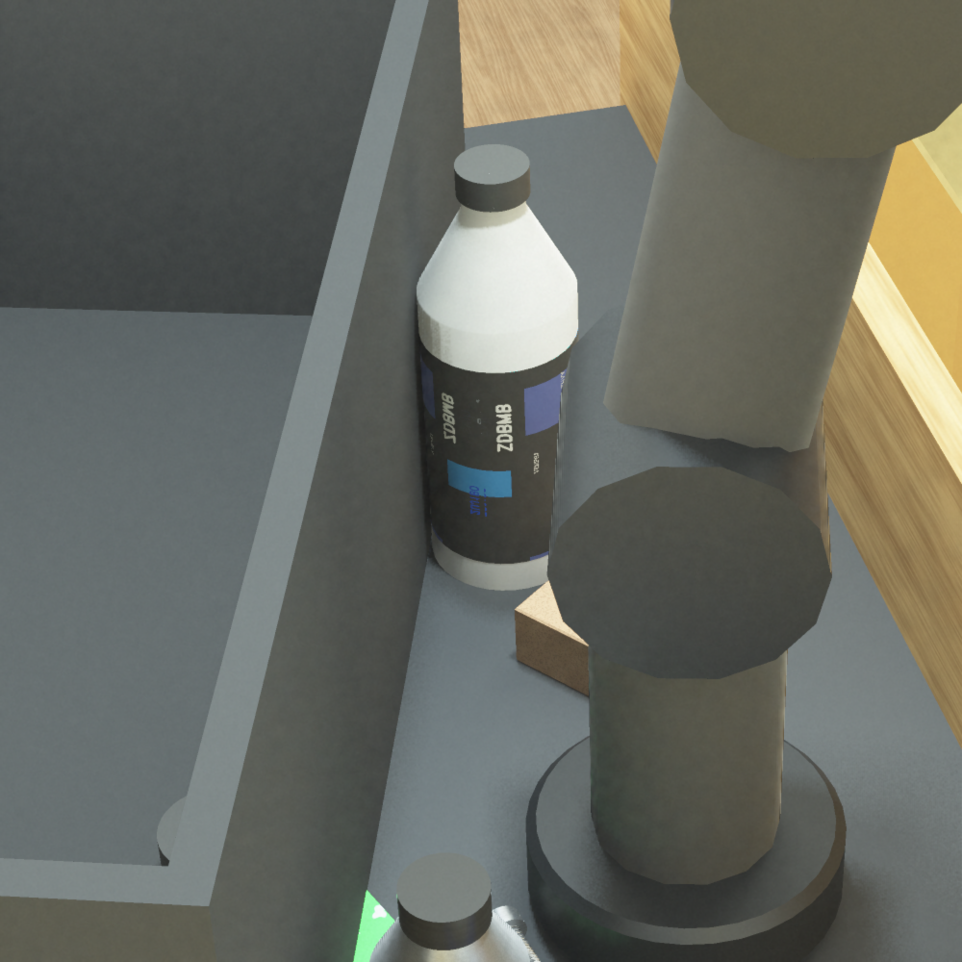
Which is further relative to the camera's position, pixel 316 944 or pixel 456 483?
pixel 456 483

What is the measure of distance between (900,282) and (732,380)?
1.720 meters

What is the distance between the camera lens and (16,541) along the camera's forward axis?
1186 mm

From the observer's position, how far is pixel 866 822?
40.78 inches

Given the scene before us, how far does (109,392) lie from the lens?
4.170 feet

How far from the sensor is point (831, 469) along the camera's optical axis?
46.63 inches

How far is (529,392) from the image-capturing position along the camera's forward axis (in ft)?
3.574

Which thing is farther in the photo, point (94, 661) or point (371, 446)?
point (94, 661)

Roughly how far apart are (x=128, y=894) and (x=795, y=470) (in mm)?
260

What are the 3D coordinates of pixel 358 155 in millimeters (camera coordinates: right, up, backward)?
(-47, 124, -1016)

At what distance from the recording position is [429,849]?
103.3 cm

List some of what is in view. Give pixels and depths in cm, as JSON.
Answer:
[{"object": "bottle", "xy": [493, 375], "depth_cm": 108.1}]

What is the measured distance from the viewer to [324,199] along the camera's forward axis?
50.10 inches

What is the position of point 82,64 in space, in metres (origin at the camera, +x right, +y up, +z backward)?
(-0.185, 0.193, -1.240)

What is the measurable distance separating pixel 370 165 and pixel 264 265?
29.7 cm

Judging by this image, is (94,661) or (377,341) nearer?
(377,341)

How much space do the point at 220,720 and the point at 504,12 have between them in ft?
8.055

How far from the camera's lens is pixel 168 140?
126.1 cm
